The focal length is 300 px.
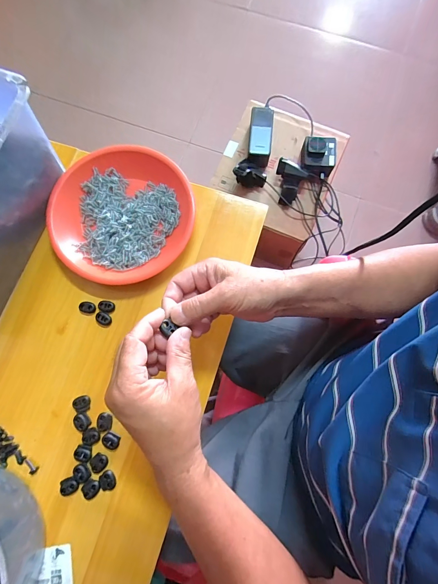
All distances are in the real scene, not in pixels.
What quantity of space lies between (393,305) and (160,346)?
271 mm

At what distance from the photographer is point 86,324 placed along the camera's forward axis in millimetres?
403

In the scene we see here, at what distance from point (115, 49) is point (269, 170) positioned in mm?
1290

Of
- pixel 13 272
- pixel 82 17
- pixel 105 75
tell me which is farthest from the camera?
pixel 105 75

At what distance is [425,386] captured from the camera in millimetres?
239

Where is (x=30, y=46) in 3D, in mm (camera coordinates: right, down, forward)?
(-861, -1121, 1366)

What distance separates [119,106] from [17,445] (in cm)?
183.7

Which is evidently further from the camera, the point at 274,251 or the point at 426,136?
the point at 426,136

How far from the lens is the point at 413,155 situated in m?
1.37

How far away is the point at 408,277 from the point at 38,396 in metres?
0.48

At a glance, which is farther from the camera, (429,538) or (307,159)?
(307,159)

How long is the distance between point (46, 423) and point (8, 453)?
5.4cm

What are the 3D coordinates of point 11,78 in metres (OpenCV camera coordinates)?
(-0.213, -0.218, 0.306)

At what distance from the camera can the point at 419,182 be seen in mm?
1391

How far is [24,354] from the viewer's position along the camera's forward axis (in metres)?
0.40

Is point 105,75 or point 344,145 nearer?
point 344,145

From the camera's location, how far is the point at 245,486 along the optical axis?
415 mm

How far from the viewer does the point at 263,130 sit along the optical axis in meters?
0.71

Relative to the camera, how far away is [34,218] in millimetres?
392

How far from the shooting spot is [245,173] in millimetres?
663

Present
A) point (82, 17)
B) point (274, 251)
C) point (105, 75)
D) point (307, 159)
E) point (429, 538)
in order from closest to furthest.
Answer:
point (429, 538), point (307, 159), point (274, 251), point (82, 17), point (105, 75)

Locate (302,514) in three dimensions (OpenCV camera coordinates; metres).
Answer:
(0.113, 0.302, 0.403)

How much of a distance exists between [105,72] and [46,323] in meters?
1.66
